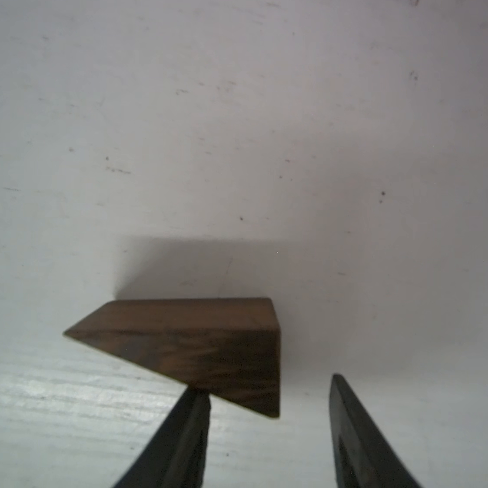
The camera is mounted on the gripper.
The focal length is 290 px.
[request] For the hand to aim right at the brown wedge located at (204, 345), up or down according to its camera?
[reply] Up.
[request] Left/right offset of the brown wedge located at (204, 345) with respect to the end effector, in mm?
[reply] Left 16 mm.
